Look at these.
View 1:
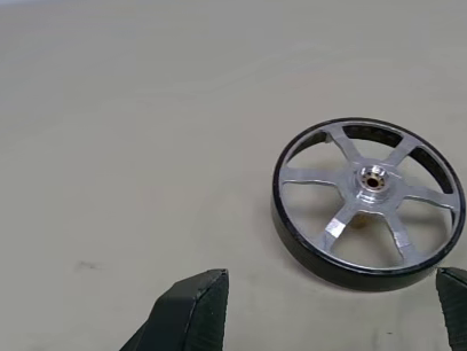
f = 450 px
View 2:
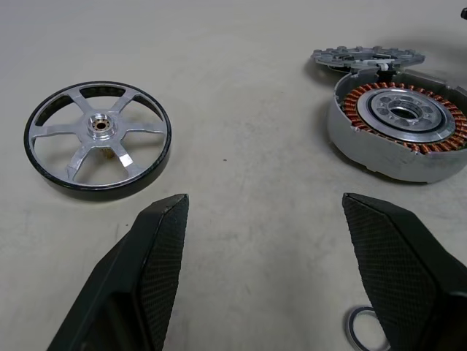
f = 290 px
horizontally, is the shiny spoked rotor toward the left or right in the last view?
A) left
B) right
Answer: A
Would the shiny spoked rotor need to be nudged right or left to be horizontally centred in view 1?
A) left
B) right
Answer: A
